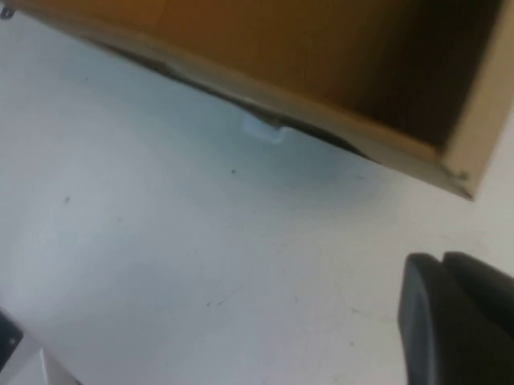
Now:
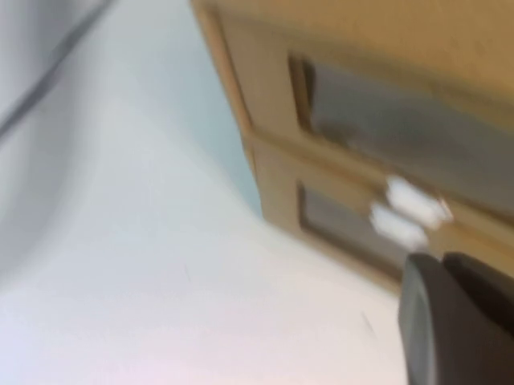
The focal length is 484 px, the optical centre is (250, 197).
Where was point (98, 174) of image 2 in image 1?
out of view
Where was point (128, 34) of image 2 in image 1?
out of view
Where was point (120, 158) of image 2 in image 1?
out of view
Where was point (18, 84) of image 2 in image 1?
out of view
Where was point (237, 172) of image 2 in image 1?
out of view
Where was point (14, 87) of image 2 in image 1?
out of view
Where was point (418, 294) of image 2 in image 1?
on the gripper
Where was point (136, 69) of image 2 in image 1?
out of view
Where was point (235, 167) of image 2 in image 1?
out of view
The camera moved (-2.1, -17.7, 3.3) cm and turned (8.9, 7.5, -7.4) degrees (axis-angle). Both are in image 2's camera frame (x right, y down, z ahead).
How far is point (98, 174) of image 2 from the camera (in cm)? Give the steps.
In image 1: out of view, so can't triangulate
Depth by eye: about 60.0 cm
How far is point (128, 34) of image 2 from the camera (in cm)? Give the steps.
In image 1: out of view, so can't triangulate
Depth by eye: about 72.8 cm
